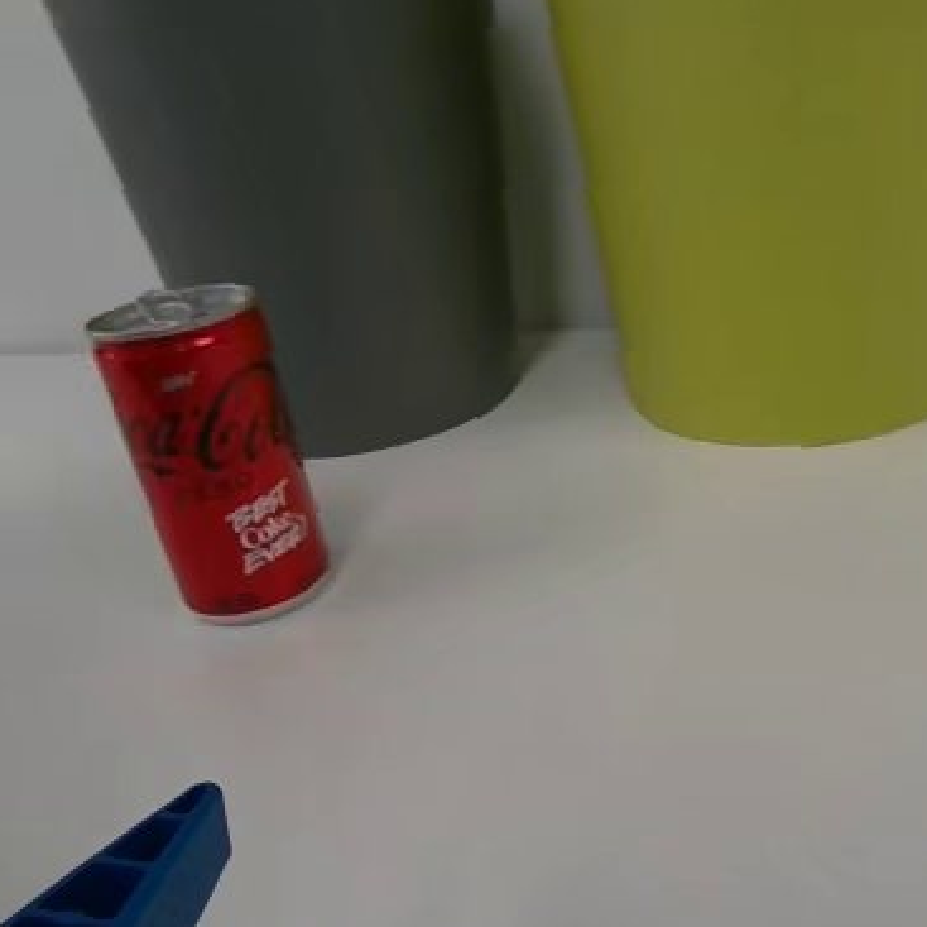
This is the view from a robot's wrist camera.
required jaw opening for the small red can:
4.9 cm
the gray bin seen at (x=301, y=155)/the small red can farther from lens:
The gray bin
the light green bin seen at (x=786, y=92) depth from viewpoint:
33.9 cm
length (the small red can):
11.1 cm
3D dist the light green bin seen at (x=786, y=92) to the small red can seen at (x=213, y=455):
22.6 cm
